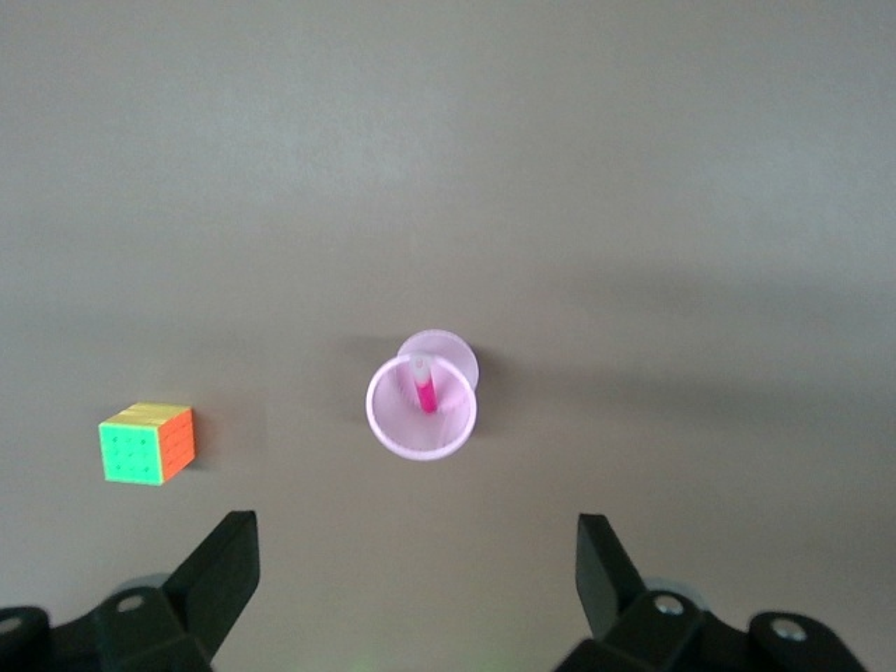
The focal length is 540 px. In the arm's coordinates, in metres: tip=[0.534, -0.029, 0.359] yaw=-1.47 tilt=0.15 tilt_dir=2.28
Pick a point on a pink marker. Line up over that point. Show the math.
Pink marker: pixel (422, 371)
Going straight down, the gripper lands at: (486, 342)
Error right in the image ~ -0.046 m
Error up in the image ~ -0.007 m
Image right, in the arm's axes = (cos(yaw), sin(yaw)) = (cos(-1.47), sin(-1.47)) = (0.101, -0.995)
Image up, in the arm's axes = (-sin(yaw), cos(yaw)) = (0.995, 0.101)
Move = error right * image right + error up * image up = -0.046 * (0.101, -0.995) + (-0.007) * (0.995, 0.101) = (-0.012, 0.045) m
New position = tip + move = (0.534, -0.029) + (-0.012, 0.045) = (0.522, 0.016) m
Length of the move = sqrt((-0.012)**2 + 0.045**2) = 0.047 m
Lined up already (within 0.02 m)? 0.047 >= 0.02, so no
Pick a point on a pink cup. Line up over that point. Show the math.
Pink cup: pixel (415, 434)
Going straight down, the gripper lands at: (486, 342)
Error right in the image ~ -0.061 m
Error up in the image ~ -0.073 m
Image right, in the arm's axes = (cos(yaw), sin(yaw)) = (cos(-1.47), sin(-1.47)) = (0.101, -0.995)
Image up, in the arm's axes = (-sin(yaw), cos(yaw)) = (0.995, 0.101)
Move = error right * image right + error up * image up = -0.061 * (0.101, -0.995) + (-0.073) * (0.995, 0.101) = (-0.079, 0.053) m
New position = tip + move = (0.534, -0.029) + (-0.079, 0.053) = (0.455, 0.024) m
Length of the move = sqrt((-0.079)**2 + 0.053**2) = 0.095 m
Lined up already (within 0.02 m)? 0.095 >= 0.02, so no
